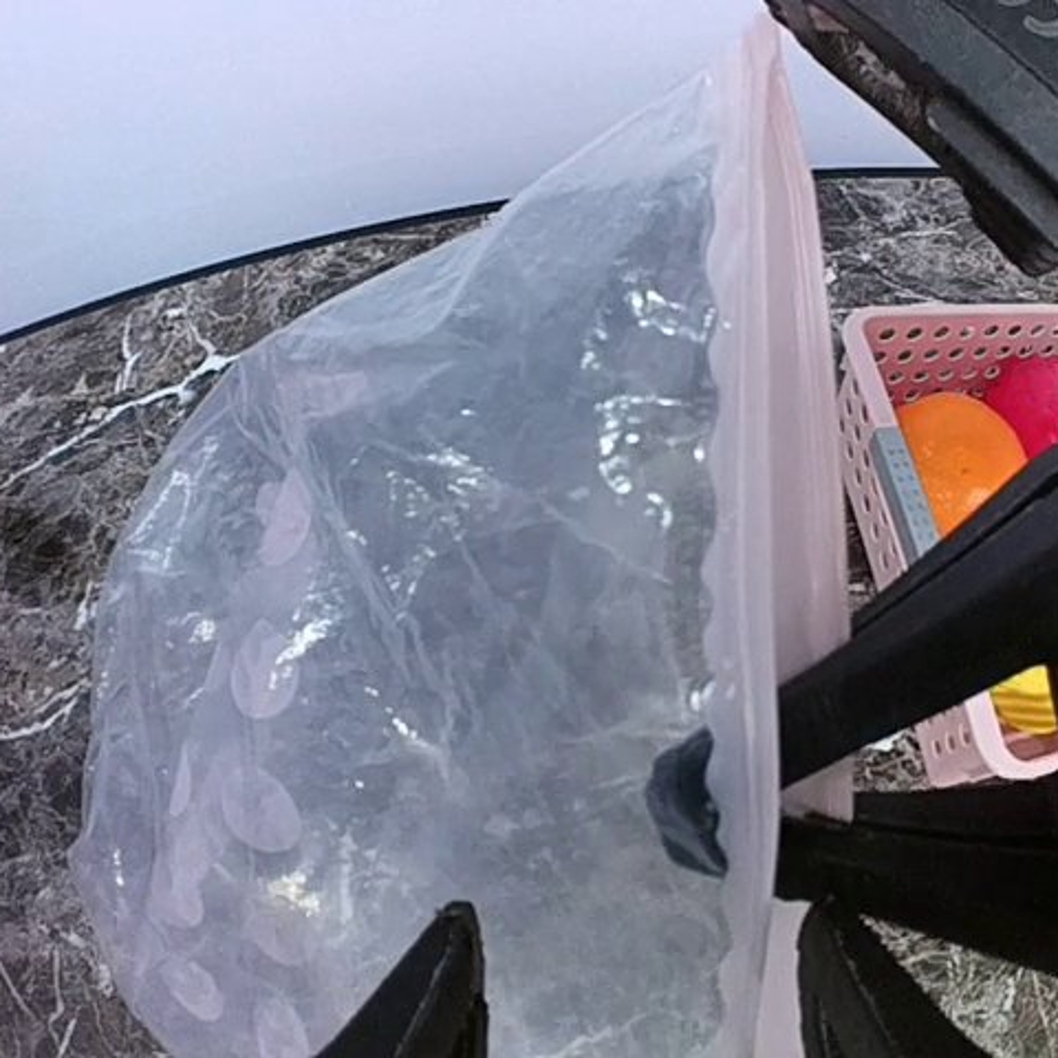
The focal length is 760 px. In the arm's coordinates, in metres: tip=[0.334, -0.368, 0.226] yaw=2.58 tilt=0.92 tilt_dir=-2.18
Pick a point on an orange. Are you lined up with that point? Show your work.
Orange: pixel (966, 450)
Going straight down, the gripper lands at: (613, 917)
Gap right in the image ~ 0.149 m
Gap up in the image ~ 0.176 m
Image right, in the arm's axes = (cos(yaw), sin(yaw)) = (cos(2.58), sin(2.58)) = (-0.846, 0.533)
Image up, in the arm's axes = (-sin(yaw), cos(yaw)) = (-0.533, -0.846)
Move = gap right * image right + gap up * image up = 0.149 * (-0.846, 0.533) + 0.176 * (-0.533, -0.846) = (-0.220, -0.069) m
Goal = tip + move = (0.334, -0.368) + (-0.220, -0.069) = (0.114, -0.437) m
Length of the move = sqrt((-0.220)**2 + (-0.069)**2) = 0.231 m
Lined up (within 0.02 m)? 0.231 >= 0.02, so no
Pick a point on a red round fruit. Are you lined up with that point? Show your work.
Red round fruit: pixel (1034, 395)
Going straight down, the gripper lands at: (613, 917)
Gap right in the image ~ 0.201 m
Gap up in the image ~ 0.212 m
Image right, in the arm's axes = (cos(yaw), sin(yaw)) = (cos(2.58), sin(2.58)) = (-0.846, 0.533)
Image up, in the arm's axes = (-sin(yaw), cos(yaw)) = (-0.533, -0.846)
Move = gap right * image right + gap up * image up = 0.201 * (-0.846, 0.533) + 0.212 * (-0.533, -0.846) = (-0.283, -0.072) m
Goal = tip + move = (0.334, -0.368) + (-0.283, -0.072) = (0.051, -0.440) m
Length of the move = sqrt((-0.283)**2 + (-0.072)**2) = 0.292 m
Lined up (within 0.02 m)? 0.292 >= 0.02, so no
